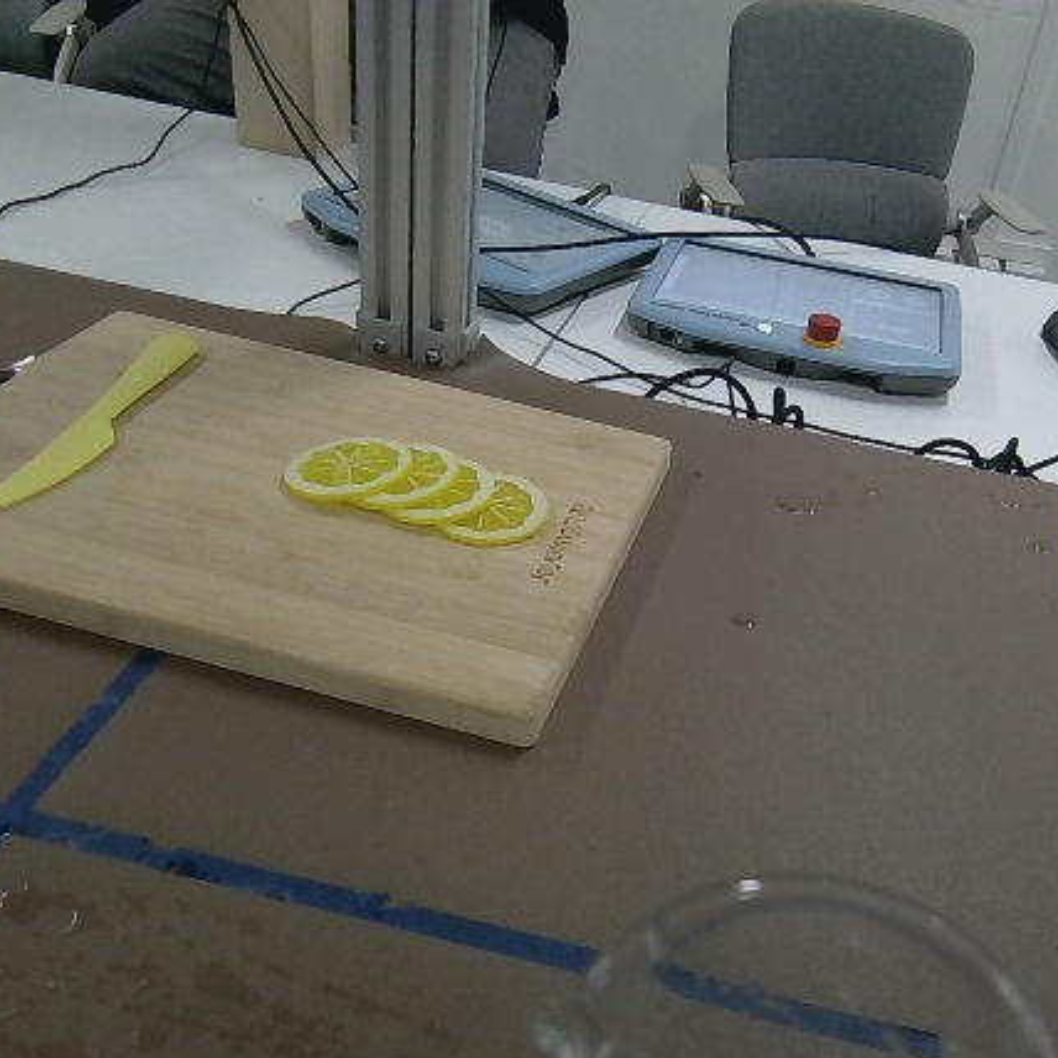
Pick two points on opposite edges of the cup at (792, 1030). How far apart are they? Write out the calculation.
Real size ≈ 16.2 cm
Endpoints: (537, 1030), (1044, 1030)
Size in the image = 1044 − 537 = 507 px
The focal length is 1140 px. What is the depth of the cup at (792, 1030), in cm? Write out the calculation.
Depth = focal length × real size ÷ size in the image = 1140 × 16.2 ÷ 507 = 36.4 cm
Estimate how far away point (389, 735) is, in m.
0.440
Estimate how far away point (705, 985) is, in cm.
36.4
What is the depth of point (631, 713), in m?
0.470
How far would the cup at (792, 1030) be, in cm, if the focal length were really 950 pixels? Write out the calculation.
Depth = focal length × real size ÷ size in the image = 950 × 16.2 ÷ 507 = 30.4 cm
